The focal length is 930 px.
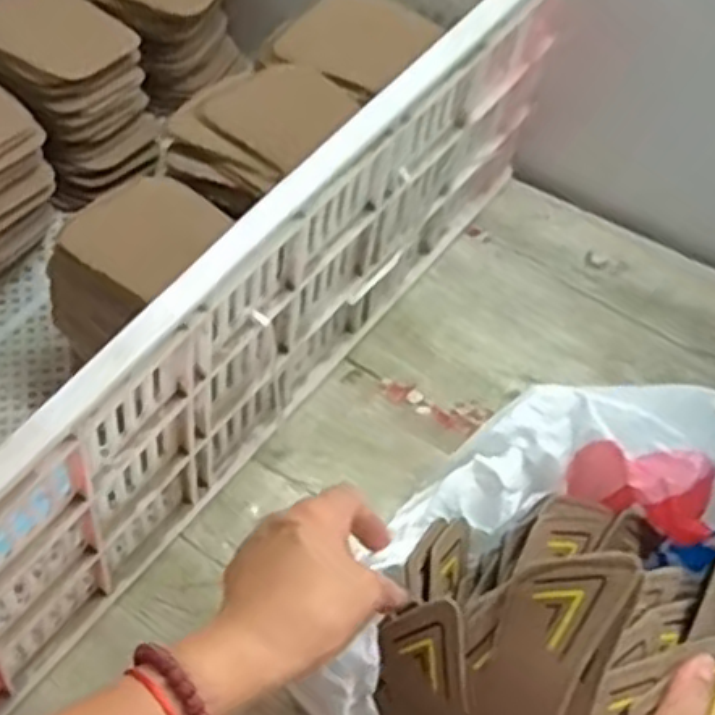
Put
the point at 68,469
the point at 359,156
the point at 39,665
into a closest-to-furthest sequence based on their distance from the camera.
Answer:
the point at 68,469 → the point at 39,665 → the point at 359,156

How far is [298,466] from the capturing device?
1.985ft

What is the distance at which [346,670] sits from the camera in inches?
17.93

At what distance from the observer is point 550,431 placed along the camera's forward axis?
1.837 ft

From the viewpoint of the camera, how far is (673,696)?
1.425 ft

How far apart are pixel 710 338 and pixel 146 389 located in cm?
42.1

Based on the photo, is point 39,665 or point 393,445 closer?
point 39,665

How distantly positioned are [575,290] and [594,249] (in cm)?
4.8

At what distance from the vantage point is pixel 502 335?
701 millimetres

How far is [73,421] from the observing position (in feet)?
1.235

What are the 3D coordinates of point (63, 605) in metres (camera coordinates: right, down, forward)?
(-0.165, 0.139, 0.498)

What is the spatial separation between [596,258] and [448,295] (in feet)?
0.378

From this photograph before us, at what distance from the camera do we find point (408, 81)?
0.547 metres

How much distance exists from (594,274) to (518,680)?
1.288 feet

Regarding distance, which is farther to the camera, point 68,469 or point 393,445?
point 393,445

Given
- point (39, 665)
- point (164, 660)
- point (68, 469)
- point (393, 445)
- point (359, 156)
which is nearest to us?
point (164, 660)

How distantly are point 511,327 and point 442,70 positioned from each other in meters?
0.202

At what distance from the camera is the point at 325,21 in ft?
2.409

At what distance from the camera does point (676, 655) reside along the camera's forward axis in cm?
45.3

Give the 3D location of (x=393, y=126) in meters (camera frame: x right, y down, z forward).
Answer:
(0.014, -0.118, 0.553)

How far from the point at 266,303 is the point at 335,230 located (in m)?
0.067

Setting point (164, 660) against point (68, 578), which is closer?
point (164, 660)

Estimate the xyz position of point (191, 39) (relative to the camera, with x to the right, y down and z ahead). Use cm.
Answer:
(-13.9, -24.9, 81.0)
